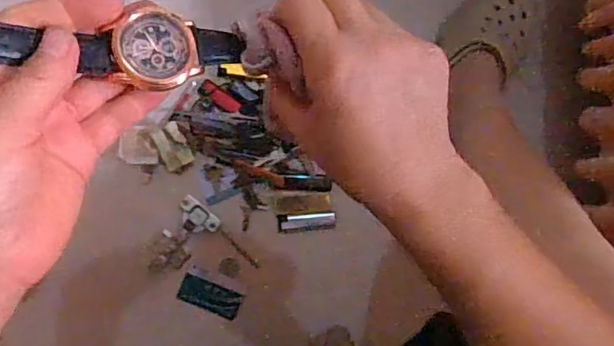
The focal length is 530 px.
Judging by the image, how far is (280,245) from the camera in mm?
721

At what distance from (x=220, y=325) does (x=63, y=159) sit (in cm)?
50.9

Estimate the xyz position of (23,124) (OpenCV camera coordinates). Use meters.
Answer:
(-0.112, -0.019, 0.207)

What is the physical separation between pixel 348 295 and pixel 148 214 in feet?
0.948

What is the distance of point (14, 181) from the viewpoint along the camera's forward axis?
0.204 meters

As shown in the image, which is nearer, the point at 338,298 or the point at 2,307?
the point at 2,307

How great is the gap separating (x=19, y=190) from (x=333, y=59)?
0.146 meters

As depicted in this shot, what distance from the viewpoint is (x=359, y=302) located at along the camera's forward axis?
2.260 ft

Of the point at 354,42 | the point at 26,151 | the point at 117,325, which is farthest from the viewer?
the point at 117,325

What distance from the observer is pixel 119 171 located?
696 mm

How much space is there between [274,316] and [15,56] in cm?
55.2

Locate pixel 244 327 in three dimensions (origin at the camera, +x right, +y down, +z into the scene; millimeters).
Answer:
(-86, 212, 713)

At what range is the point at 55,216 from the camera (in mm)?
230

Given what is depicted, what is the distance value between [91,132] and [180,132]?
441 millimetres

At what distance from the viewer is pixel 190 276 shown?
0.713 m

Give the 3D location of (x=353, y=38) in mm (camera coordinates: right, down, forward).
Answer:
(21, -62, 248)

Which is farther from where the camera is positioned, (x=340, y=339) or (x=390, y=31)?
(x=340, y=339)

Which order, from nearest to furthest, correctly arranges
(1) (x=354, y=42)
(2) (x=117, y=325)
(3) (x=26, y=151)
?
(3) (x=26, y=151), (1) (x=354, y=42), (2) (x=117, y=325)

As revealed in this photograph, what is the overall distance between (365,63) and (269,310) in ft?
1.746

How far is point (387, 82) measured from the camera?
0.250 metres

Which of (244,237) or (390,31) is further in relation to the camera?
(244,237)

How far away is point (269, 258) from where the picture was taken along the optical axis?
2.367 ft

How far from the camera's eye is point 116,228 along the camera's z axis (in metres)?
0.696
